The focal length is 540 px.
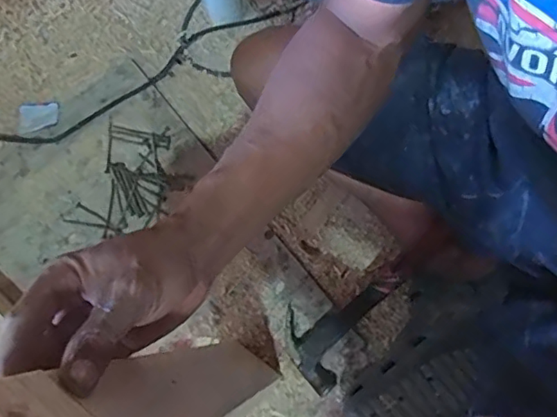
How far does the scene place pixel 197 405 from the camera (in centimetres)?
60.8

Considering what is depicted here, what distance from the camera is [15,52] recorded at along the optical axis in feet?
2.735

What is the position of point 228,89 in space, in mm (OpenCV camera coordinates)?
(-76, -180, 812)

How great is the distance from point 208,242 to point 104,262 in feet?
0.224

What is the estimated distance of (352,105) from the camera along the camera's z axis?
0.439 meters

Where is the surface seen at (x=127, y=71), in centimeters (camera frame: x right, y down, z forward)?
(-22.8, -20.8, 81.0)

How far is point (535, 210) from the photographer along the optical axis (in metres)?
0.459

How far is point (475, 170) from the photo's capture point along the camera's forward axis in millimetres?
541

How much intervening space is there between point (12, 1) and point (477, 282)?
779 millimetres

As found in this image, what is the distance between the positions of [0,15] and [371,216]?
641mm

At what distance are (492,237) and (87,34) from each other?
671 mm

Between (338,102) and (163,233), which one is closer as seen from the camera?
(163,233)

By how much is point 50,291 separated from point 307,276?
44.2 centimetres

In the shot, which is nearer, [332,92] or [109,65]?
[332,92]

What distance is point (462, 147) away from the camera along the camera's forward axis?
556 mm

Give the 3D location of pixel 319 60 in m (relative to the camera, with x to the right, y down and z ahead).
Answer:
(0.033, -0.120, 0.432)

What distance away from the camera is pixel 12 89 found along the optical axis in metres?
0.823

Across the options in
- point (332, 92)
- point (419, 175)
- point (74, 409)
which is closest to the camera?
point (74, 409)

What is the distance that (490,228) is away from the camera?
535 mm

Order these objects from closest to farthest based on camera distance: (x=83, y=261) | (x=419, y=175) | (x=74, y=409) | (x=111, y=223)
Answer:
(x=74, y=409) < (x=83, y=261) < (x=419, y=175) < (x=111, y=223)

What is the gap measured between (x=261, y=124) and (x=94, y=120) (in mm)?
454

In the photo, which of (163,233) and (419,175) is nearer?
(163,233)

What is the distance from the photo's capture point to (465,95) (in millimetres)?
550
